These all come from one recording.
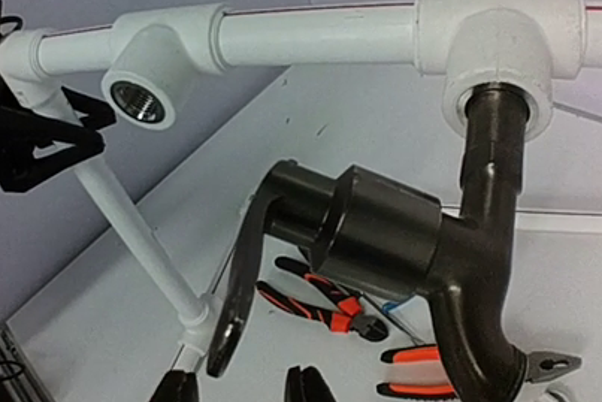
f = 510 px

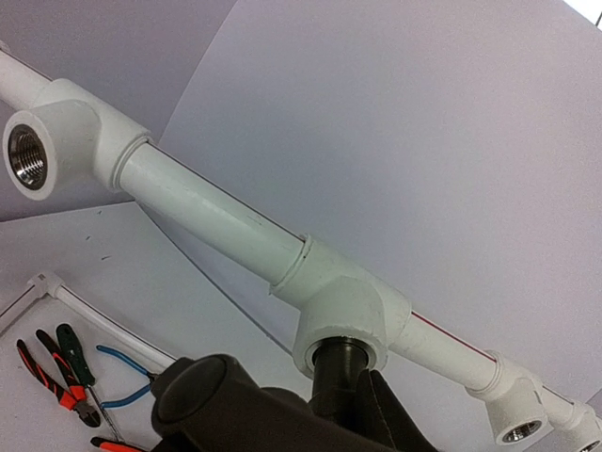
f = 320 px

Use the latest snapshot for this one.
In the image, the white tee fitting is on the right.
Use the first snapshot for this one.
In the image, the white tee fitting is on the right.
